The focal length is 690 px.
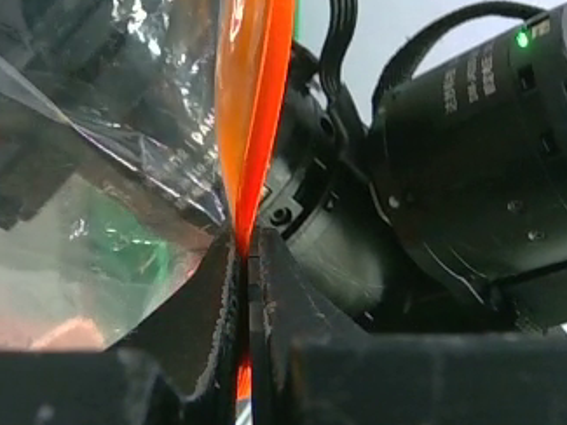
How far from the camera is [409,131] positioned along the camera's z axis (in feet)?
0.614

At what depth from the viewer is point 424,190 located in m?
0.183

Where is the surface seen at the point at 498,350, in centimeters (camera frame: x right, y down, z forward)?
(1.1, 0.7, 3.5)

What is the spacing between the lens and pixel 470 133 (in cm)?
17.6

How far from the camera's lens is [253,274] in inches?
4.44

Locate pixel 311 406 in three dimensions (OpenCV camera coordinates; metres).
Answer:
(0.001, 0.009, 0.034)

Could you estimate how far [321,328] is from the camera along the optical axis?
8.9cm

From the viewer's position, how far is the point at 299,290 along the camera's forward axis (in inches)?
4.07

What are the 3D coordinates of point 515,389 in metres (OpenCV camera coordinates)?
(0.011, 0.008, 0.034)

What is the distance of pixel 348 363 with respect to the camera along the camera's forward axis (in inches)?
1.36

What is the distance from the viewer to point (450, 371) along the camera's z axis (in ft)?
0.112

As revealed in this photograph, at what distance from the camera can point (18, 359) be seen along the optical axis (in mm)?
34
